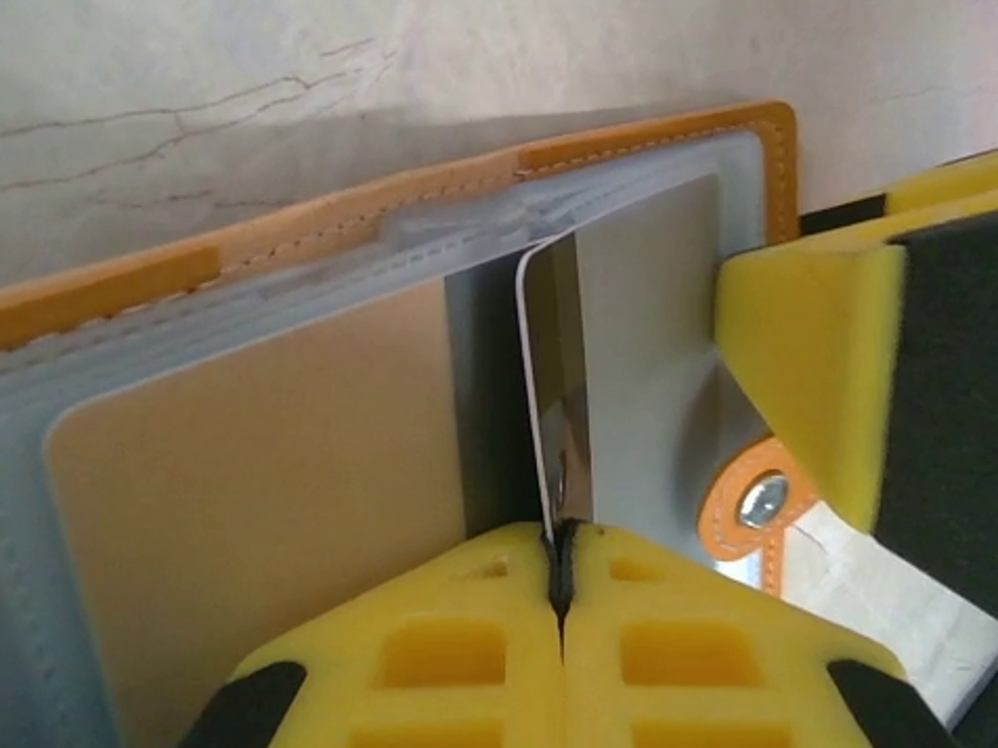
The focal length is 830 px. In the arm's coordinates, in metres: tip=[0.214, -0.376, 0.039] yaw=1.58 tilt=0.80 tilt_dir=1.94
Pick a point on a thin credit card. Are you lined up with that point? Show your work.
Thin credit card: at (552, 367)
Where the gripper would land if it went straight down: (509, 542)
Offset right in the image ≈ 0.007 m
Offset up in the image ≈ 0.021 m
Image right, in the arm's axes = (cos(yaw), sin(yaw)) = (cos(1.58), sin(1.58)) = (-0.009, 1.000)
Image up, in the arm's axes = (-sin(yaw), cos(yaw)) = (-1.000, -0.009)
Move = offset right × image right + offset up × image up = 0.007 × (-0.009, 1.000) + 0.021 × (-1.000, -0.009) = (-0.021, 0.007) m
Target = tip + move = (0.214, -0.376) + (-0.021, 0.007) = (0.193, -0.369) m
Length of the move = √((-0.021)² + 0.007²) = 0.022 m
Lined up (within 0.02 m)? 0.022 ≥ 0.02, so no
